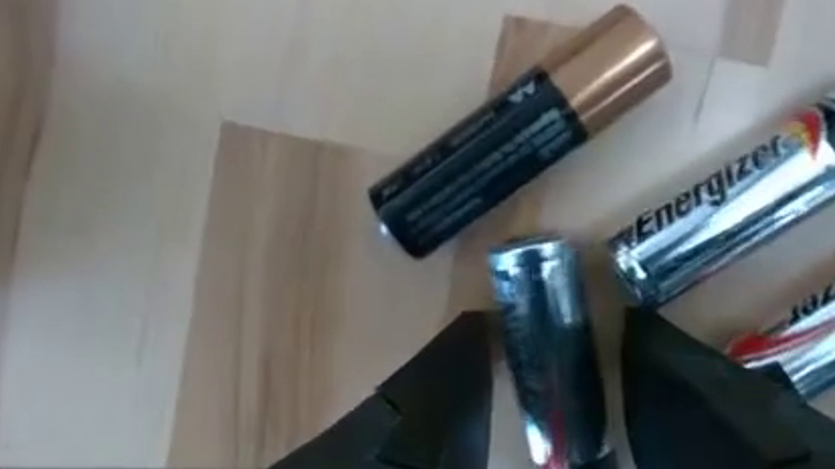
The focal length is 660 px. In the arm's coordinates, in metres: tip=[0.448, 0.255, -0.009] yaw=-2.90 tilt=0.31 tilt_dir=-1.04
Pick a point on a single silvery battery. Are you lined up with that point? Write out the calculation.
Single silvery battery: at (548, 374)
Going straight down, the gripper lands at: (551, 341)
Error right in the picture ≈ 0.000 m
Error up in the picture ≈ -0.001 m
Picture right, in the arm's axes = (cos(yaw), sin(yaw)) = (cos(-2.90), sin(-2.90)) = (-0.971, -0.239)
Picture up, in the arm's axes = (-sin(yaw), cos(yaw)) = (0.239, -0.971)
Move = error right × picture right + error up × picture up = 0.000 × (-0.971, -0.239) + (-0.001) × (0.239, -0.971) = (0.000, 0.001) m
Target = tip + move = (0.448, 0.255) + (0.000, 0.001) = (0.448, 0.256) m
Length of the move = √(0.000² + 0.001²) = 0.001 m
Lined up (within 0.02 m)? 0.001 < 0.02, so yes
